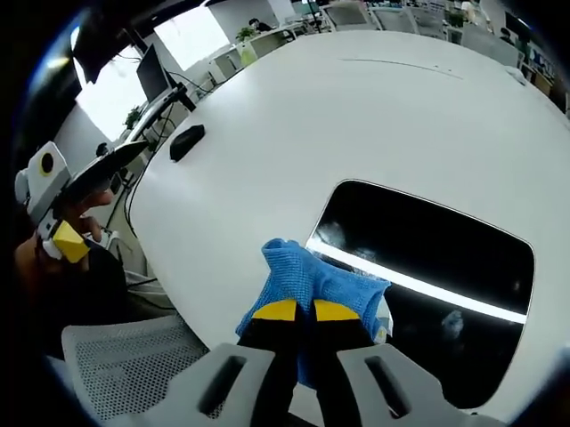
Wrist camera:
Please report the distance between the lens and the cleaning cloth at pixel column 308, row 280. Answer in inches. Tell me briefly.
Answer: 4.1 inches from the camera.
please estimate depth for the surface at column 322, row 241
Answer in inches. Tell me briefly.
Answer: Depth: 6.0 inches.
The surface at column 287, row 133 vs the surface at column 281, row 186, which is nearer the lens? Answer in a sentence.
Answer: Pretty sure it's the surface at column 281, row 186.
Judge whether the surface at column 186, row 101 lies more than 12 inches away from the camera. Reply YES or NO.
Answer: YES
